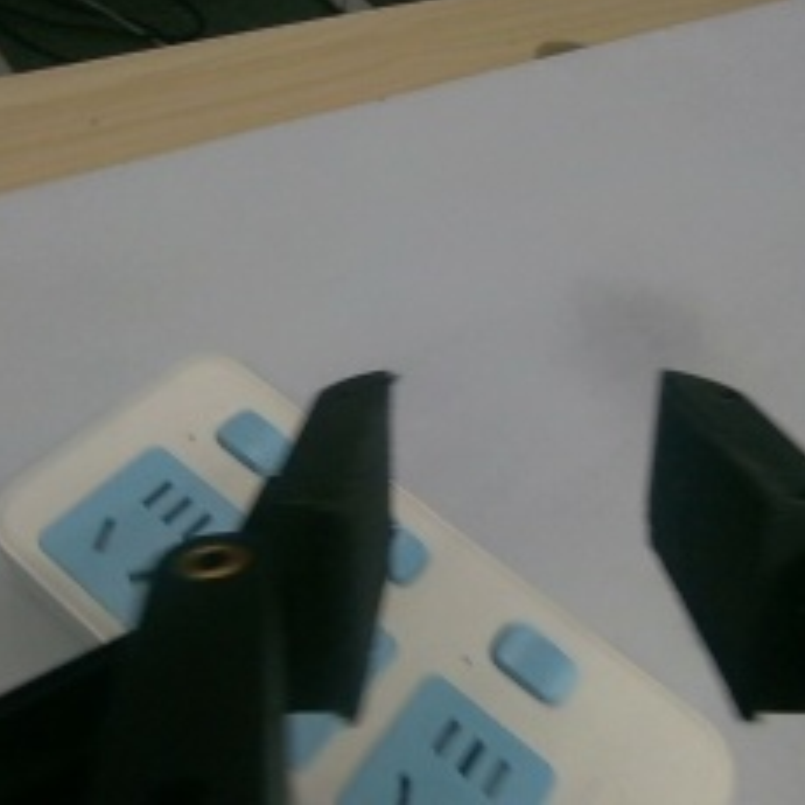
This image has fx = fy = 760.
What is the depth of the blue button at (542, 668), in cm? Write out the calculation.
Real span ≈ 2.0 cm
Edge pixels: (499, 634), (570, 691)
Span in the image = √((570 - 499)² + (691 - 634)²) = 91 px
Distance = focal length × real span / span in the image = 760 × 2.0 / 91 = 16.7 cm
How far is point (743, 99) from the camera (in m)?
0.405
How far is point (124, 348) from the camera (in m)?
0.231
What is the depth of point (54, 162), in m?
0.297
